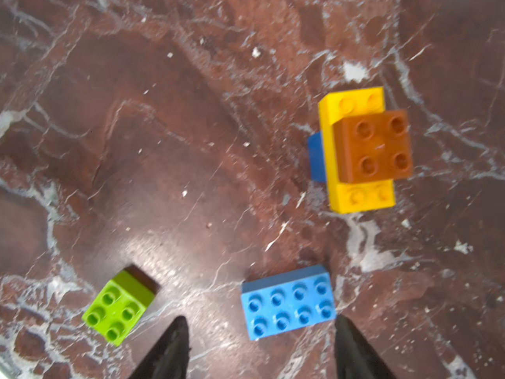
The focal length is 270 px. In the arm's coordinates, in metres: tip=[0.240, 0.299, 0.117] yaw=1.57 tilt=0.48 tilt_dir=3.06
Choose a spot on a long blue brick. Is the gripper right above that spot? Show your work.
Long blue brick: at (287, 301)
Going straight down, the gripper lands at: (255, 249)
Error right in the picture ≈ 0.023 m
Error up in the picture ≈ -0.030 m
Picture right, in the arm's axes = (cos(yaw), sin(yaw)) = (cos(1.57), sin(1.57)) = (0.001, 1.000)
Picture up, in the arm's axes = (-sin(yaw), cos(yaw)) = (-1.000, 0.001)
Move = error right × picture right + error up × picture up = 0.023 × (0.001, 1.000) + (-0.030) × (-1.000, 0.001) = (0.030, 0.023) m
New position = tip + move = (0.240, 0.299) + (0.030, 0.023) = (0.270, 0.322) m
Length of the move = √(0.030² + 0.023²) = 0.038 m
Lined up (within 0.02 m)? 0.038 ≥ 0.02, so no
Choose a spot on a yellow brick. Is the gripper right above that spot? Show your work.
Yellow brick: at (351, 197)
Going straight down, the gripper lands at: (255, 249)
Error right in the picture ≈ 0.051 m
Error up in the picture ≈ 0.041 m
Picture right, in the arm's axes = (cos(yaw), sin(yaw)) = (cos(1.57), sin(1.57)) = (0.001, 1.000)
Picture up, in the arm's axes = (-sin(yaw), cos(yaw)) = (-1.000, 0.001)
Move = error right × picture right + error up × picture up = 0.051 × (0.001, 1.000) + 0.041 × (-1.000, 0.001) = (-0.041, 0.051) m
New position = tip + move = (0.240, 0.299) + (-0.041, 0.051) = (0.199, 0.350) m
Length of the move = √((-0.041)² + 0.051²) = 0.065 m
Lined up (within 0.02 m)? 0.065 ≥ 0.02, so no
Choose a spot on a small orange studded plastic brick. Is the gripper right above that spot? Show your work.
Small orange studded plastic brick: at (371, 138)
Going straight down, the gripper lands at: (255, 249)
Error right in the picture ≈ 0.054 m
Error up in the picture ≈ 0.069 m
Picture right, in the arm's axes = (cos(yaw), sin(yaw)) = (cos(1.57), sin(1.57)) = (0.001, 1.000)
Picture up, in the arm's axes = (-sin(yaw), cos(yaw)) = (-1.000, 0.001)
Move = error right × picture right + error up × picture up = 0.054 × (0.001, 1.000) + 0.069 × (-1.000, 0.001) = (-0.069, 0.054) m
New position = tip + move = (0.240, 0.299) + (-0.069, 0.054) = (0.171, 0.353) m
Length of the move = √((-0.069)² + 0.054²) = 0.088 m
Lined up (within 0.02 m)? 0.088 ≥ 0.02, so no
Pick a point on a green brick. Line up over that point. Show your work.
Green brick: at (115, 311)
Going straight down, the gripper lands at: (255, 249)
Error right in the picture ≈ -0.096 m
Error up in the picture ≈ -0.035 m
Picture right, in the arm's axes = (cos(yaw), sin(yaw)) = (cos(1.57), sin(1.57)) = (0.001, 1.000)
Picture up, in the arm's axes = (-sin(yaw), cos(yaw)) = (-1.000, 0.001)
Move = error right × picture right + error up × picture up = -0.096 × (0.001, 1.000) + (-0.035) × (-1.000, 0.001) = (0.035, -0.096) m
New position = tip + move = (0.240, 0.299) + (0.035, -0.096) = (0.275, 0.203) m
Length of the move = √(0.035² + (-0.096)²) = 0.102 m
Lined up to begin with (within 0.02 m)? 0.102 ≥ 0.02, so no
